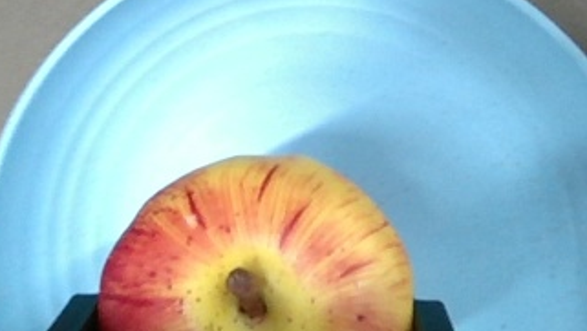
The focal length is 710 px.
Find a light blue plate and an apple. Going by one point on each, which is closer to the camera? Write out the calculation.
Light blue plate: at (366, 53), depth ≈ 21.6 cm
Apple: at (256, 298), depth ≈ 13.6 cm
Compare the depths: 13.6 < 21.6
Closer: apple
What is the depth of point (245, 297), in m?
0.136
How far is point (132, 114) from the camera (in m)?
0.223
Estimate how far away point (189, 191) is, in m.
0.145
